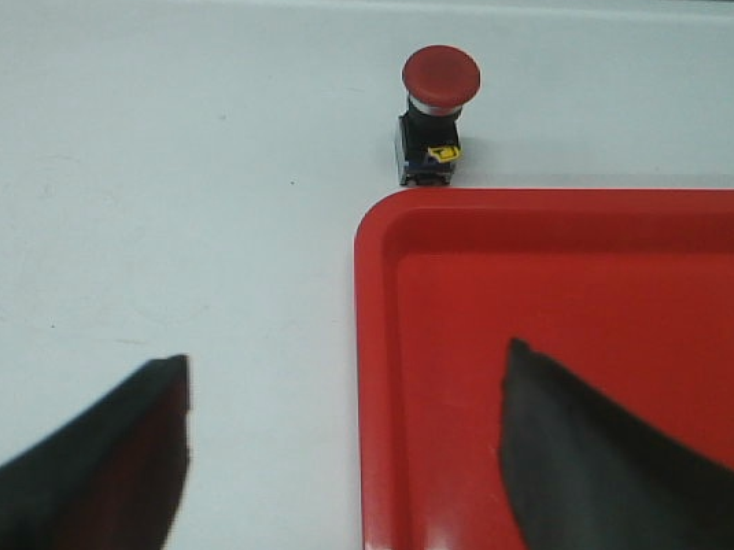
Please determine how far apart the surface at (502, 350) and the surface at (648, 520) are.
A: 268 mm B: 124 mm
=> A
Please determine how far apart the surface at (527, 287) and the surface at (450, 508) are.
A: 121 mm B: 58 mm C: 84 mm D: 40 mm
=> A
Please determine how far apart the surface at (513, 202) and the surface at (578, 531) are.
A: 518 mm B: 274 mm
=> B
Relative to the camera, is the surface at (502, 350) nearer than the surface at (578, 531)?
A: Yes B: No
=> B
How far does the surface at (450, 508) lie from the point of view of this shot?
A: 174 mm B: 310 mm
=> B
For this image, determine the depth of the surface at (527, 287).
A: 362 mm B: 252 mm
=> A
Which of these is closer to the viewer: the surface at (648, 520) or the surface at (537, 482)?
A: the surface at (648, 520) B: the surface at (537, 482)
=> A
